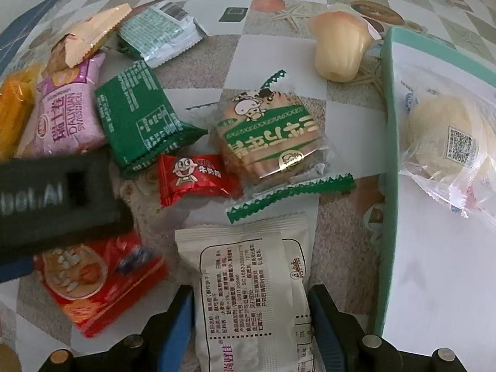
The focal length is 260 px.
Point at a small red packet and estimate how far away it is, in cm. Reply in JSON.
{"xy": [202, 175], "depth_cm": 12.5}
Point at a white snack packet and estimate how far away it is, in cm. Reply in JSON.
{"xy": [281, 239], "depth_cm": 11.9}
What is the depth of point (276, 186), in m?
0.125
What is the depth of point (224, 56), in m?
0.163
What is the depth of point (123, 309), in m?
0.120
